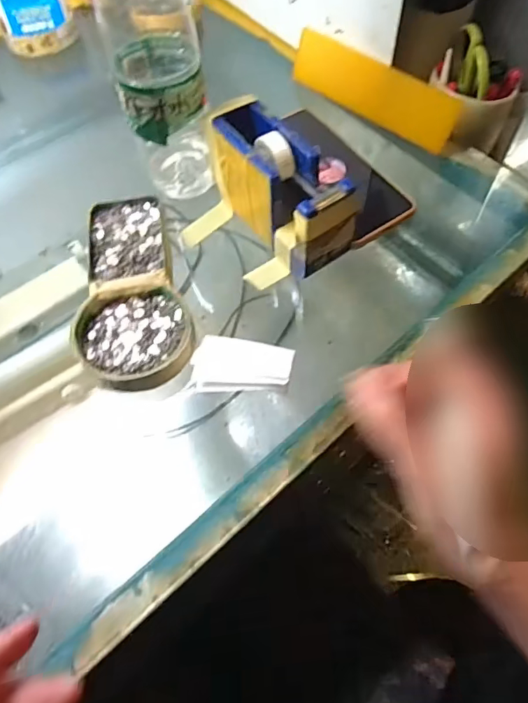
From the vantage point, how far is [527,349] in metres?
1.22

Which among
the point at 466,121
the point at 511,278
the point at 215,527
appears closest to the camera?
the point at 215,527

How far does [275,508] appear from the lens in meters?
0.63

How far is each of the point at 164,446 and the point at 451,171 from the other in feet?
1.71

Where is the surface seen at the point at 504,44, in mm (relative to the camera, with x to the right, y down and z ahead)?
(240, -306, 442)

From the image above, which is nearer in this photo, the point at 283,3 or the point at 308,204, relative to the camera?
the point at 308,204

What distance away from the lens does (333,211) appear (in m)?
0.32

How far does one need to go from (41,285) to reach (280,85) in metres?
0.41

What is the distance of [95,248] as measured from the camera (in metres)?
0.39

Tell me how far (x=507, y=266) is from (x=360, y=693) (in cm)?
38.4

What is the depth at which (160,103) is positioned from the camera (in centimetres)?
33.5

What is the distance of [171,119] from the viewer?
1.147 feet

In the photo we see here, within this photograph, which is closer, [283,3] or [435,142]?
[435,142]

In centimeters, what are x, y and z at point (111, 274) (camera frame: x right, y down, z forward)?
(-11.9, -6.2, 38.5)

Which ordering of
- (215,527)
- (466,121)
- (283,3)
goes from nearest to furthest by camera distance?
1. (215,527)
2. (466,121)
3. (283,3)

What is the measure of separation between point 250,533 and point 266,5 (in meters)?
0.62

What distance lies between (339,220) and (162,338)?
15.1 cm

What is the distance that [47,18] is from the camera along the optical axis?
53.5 cm

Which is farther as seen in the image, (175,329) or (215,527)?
(175,329)

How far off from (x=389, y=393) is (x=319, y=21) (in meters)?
0.42

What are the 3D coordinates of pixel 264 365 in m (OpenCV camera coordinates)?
(0.001, 0.009, 0.342)

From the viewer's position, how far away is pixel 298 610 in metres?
0.60

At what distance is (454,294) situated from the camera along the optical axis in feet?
1.24
